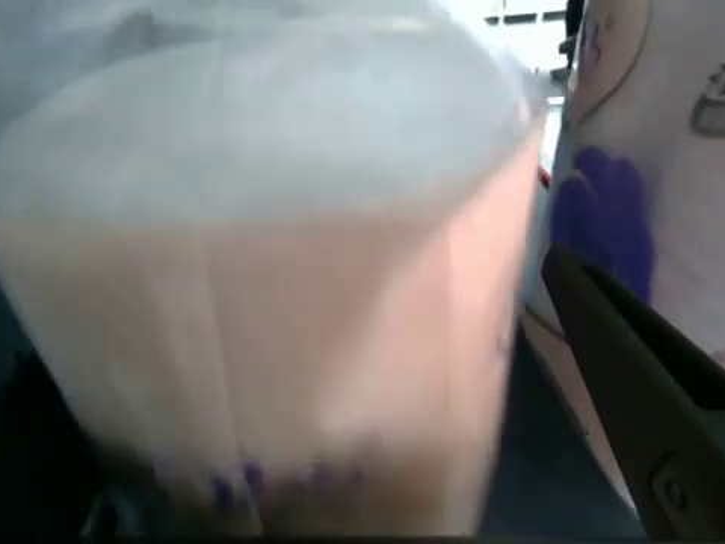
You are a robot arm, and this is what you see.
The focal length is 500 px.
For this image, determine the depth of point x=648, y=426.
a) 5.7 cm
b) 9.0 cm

b

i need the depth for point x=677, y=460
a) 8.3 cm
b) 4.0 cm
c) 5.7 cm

a

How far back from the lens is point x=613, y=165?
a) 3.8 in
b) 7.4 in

b

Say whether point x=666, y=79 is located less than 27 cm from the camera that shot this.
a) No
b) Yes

b

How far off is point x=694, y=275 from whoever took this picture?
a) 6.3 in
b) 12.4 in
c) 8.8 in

a

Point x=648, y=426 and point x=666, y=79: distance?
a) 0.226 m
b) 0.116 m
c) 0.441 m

b

